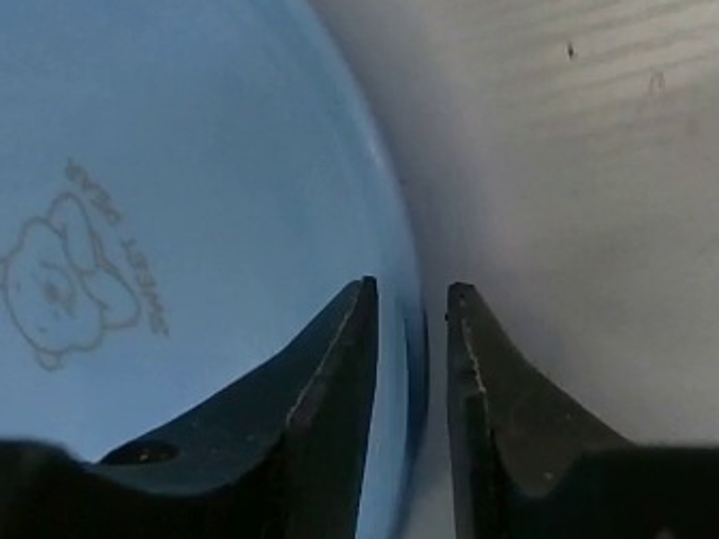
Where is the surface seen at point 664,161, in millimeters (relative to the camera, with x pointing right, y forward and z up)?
(53, 140, 19)

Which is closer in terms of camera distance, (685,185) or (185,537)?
(185,537)

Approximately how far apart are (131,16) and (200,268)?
2.11 inches

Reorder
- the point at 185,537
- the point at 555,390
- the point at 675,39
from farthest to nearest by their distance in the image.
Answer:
the point at 675,39
the point at 555,390
the point at 185,537

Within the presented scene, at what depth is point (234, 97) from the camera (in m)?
0.167

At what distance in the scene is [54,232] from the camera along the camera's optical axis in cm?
19.6

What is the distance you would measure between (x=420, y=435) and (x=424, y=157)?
5.4cm

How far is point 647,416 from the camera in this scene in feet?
0.491

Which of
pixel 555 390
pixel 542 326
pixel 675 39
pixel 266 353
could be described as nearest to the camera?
pixel 555 390

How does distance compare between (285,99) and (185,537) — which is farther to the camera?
(285,99)

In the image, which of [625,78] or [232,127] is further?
[232,127]

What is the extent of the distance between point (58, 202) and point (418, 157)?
0.085 meters

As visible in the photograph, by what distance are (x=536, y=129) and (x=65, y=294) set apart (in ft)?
0.378

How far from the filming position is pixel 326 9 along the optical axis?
0.532 ft

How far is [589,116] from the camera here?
144 millimetres

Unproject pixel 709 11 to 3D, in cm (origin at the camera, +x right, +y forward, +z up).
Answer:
(5.8, 13.2, 4.3)

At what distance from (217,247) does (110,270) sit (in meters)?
0.030

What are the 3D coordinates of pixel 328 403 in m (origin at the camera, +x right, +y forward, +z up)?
(-0.003, 0.101, -0.016)

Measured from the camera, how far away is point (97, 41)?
178mm

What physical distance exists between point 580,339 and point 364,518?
0.186 ft

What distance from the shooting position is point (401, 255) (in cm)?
15.6

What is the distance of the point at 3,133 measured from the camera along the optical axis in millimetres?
196

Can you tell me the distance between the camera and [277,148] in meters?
0.165
